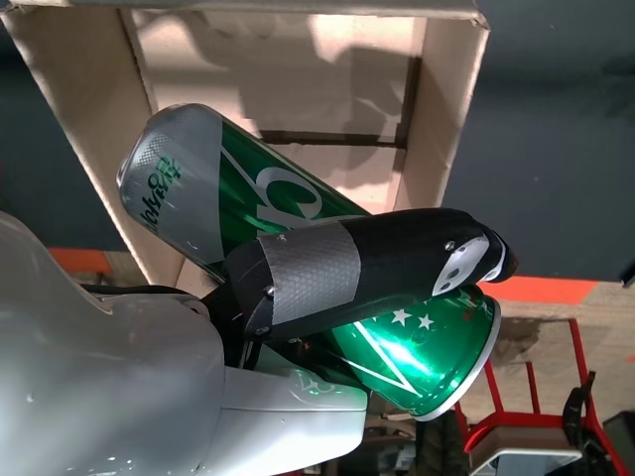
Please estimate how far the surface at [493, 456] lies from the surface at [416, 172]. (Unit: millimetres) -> Roughly 1535mm.
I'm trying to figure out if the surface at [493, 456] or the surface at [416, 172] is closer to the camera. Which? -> The nearer one is the surface at [416, 172].
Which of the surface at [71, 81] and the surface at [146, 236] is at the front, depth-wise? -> The surface at [71, 81], I think.
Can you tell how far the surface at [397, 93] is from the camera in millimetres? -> Somewhere near 261mm.
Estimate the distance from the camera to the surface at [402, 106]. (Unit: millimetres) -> I'd estimate 268mm.
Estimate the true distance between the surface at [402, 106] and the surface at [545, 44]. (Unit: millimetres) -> Best guess: 91mm.
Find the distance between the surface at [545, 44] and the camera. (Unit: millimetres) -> The camera is 234mm from the surface at [545, 44].
